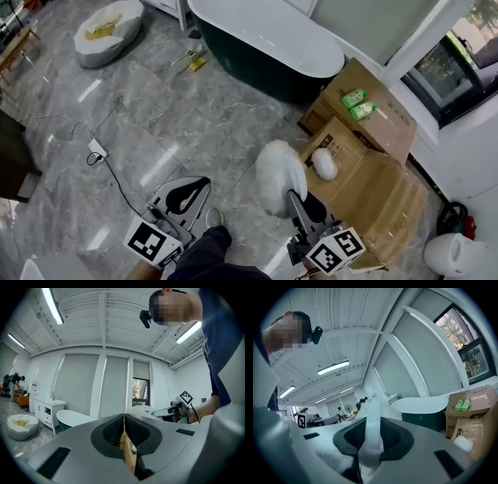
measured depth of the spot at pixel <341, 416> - 3.44m
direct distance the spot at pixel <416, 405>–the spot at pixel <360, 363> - 2.84m
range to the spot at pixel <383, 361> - 2.13m
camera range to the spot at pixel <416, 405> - 1.25m
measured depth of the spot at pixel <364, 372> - 3.47m
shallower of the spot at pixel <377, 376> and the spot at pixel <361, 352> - The spot at pixel <361, 352>
